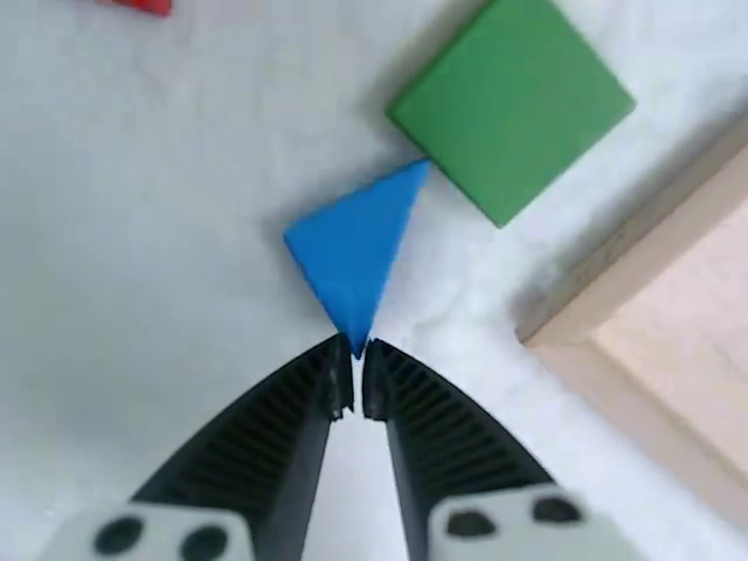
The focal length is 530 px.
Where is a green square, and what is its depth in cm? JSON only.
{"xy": [513, 105], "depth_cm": 10.8}
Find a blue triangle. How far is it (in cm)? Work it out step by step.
Pixel: (352, 250)
Opposite edges: (292, 222), (395, 260)
Span in the image = sqrt((395 - 292)^2 + (260 - 222)^2) = 110 px
Actual span ≈ 2.5 cm
Depth = focal length * actual span / span in the image = 530 * 2.5 / 110 = 12.0 cm
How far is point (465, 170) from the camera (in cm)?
11.2
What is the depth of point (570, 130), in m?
0.110
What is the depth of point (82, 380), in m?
0.135
